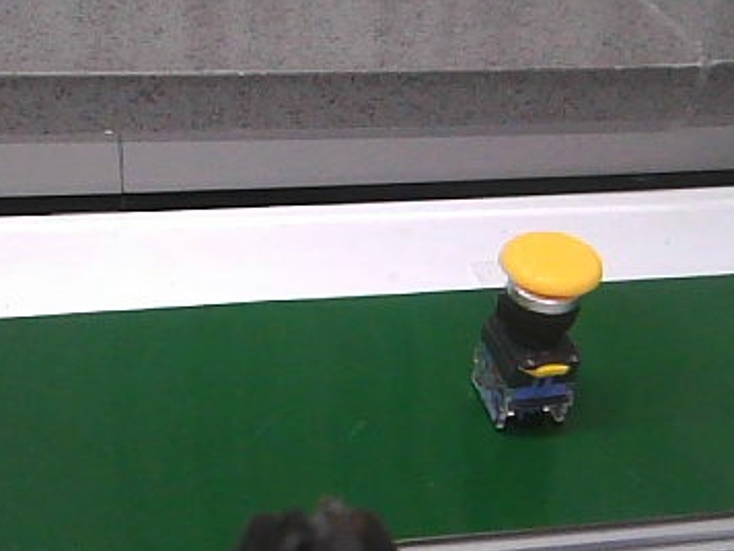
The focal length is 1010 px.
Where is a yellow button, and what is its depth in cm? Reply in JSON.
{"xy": [552, 264], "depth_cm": 37.5}
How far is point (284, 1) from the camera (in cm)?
68.7
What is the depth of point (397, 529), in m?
0.367
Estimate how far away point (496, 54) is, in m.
0.635
